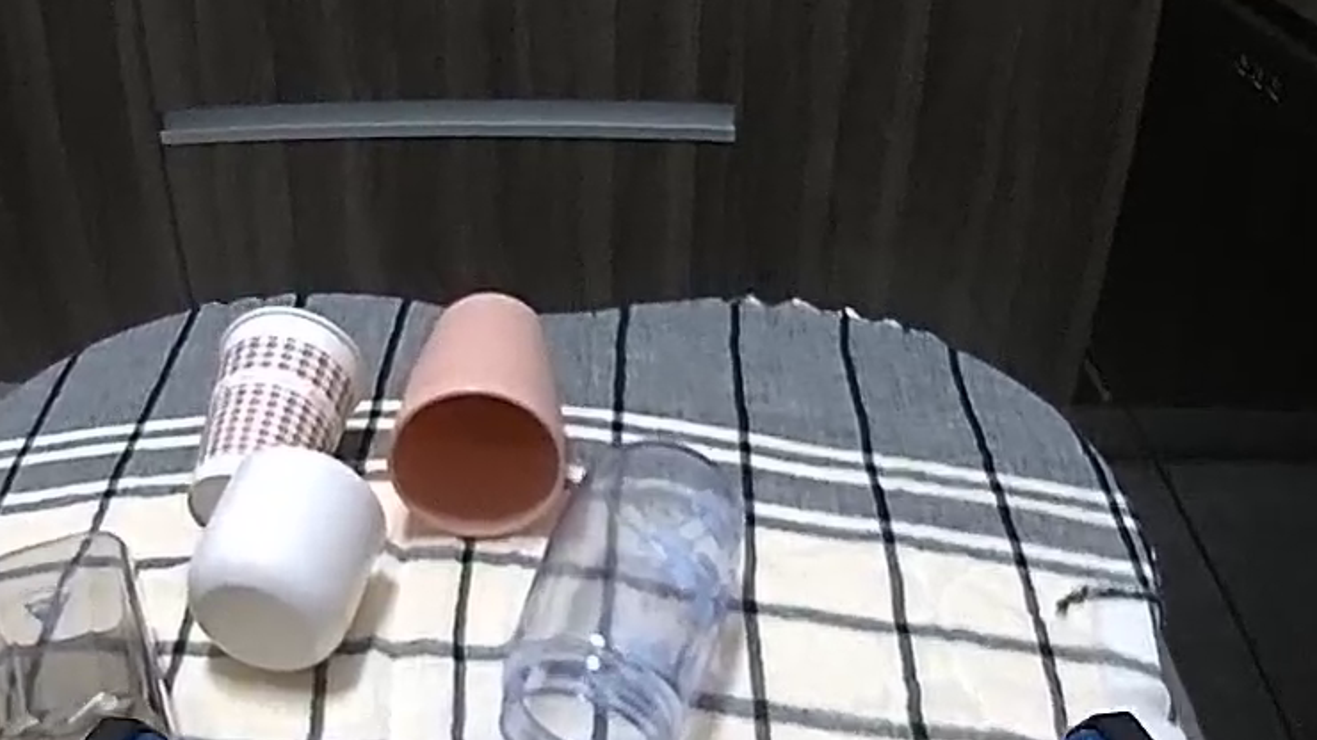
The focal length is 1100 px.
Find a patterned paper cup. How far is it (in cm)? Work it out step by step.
Pixel: (271, 408)
Opposite edges: (208, 407), (343, 433)
Size in pixels = √((343 − 208)² + (433 − 407)²) = 137 px
Actual size ≈ 6.1 cm
Distance = focal length × actual size ÷ size in pixels = 1100 × 6.1 ÷ 137 = 49.0 cm
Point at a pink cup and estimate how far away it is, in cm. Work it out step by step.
Pixel: (484, 443)
Opposite edges: (478, 294), (478, 538)
Size in pixels = 538 − 294 = 244 px
Actual size ≈ 11.4 cm
Distance = focal length × actual size ÷ size in pixels = 1100 × 11.4 ÷ 244 = 51.4 cm
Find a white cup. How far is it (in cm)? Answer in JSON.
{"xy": [289, 559], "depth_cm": 37.6}
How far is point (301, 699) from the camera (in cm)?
39.1
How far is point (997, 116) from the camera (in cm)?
101.1
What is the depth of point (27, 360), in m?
1.223
